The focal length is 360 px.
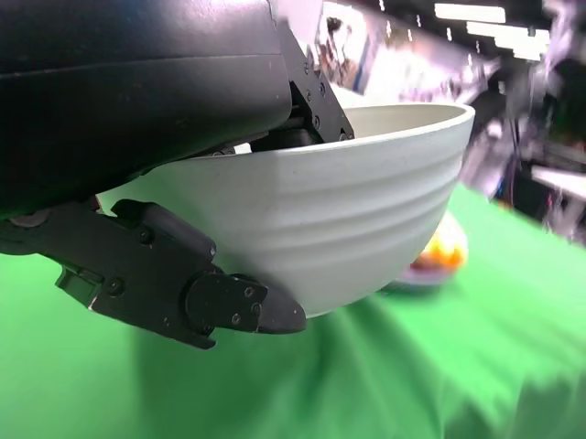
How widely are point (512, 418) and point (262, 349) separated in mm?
187

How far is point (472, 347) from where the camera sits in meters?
0.30

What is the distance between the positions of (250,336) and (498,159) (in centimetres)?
273.6

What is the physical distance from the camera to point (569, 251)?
605mm

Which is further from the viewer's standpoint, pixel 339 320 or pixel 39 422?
pixel 339 320

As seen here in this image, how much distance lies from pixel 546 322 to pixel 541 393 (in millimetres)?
115

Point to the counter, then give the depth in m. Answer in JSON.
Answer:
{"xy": [439, 365], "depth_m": 0.263}

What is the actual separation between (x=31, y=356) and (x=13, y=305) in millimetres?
45

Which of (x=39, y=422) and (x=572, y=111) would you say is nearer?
(x=39, y=422)

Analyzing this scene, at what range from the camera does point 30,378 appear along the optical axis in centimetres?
18.6

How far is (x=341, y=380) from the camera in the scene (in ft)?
0.76

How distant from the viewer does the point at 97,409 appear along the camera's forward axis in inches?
7.15

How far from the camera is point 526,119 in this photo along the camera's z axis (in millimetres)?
2402

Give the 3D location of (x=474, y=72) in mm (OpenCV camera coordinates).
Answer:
(1072, -905, 2169)

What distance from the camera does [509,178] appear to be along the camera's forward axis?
2.65 metres

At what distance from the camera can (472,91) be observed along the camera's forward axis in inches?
86.75

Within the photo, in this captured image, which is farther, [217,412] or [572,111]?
[572,111]

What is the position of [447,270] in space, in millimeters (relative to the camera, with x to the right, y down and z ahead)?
(149, 50, 359)
